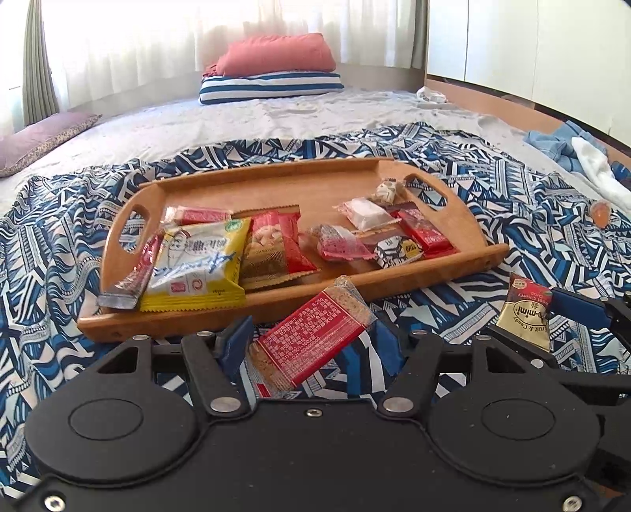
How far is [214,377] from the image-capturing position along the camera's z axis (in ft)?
0.230

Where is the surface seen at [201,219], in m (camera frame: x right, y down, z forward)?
(-0.111, -0.029, 0.276)

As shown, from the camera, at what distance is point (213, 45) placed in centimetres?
119.9

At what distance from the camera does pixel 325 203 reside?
33.7cm

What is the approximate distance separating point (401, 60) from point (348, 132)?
129.9cm

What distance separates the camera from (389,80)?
1.527 meters

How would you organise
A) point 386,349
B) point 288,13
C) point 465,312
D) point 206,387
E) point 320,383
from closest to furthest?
point 206,387 → point 386,349 → point 320,383 → point 465,312 → point 288,13

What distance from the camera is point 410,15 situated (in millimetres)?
1284

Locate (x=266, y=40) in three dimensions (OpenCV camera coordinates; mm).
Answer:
(-221, -971, 1111)

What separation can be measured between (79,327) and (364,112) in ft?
2.958

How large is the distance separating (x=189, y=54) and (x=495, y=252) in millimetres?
1615

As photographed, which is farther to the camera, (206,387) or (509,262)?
(509,262)

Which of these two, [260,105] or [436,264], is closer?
[436,264]

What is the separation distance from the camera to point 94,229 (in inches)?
10.90

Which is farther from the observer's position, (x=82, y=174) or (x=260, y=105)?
(x=260, y=105)

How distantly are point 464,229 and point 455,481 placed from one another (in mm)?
274

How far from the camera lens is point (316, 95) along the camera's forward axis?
1140mm

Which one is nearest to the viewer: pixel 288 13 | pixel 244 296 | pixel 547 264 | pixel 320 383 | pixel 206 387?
pixel 206 387

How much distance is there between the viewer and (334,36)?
131.8 centimetres

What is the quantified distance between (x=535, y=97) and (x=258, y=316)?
1225 mm

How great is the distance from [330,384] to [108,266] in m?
0.192

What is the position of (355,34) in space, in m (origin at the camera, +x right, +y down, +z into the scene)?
(0.230, -1.203, 1.328)

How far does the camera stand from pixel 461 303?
217mm
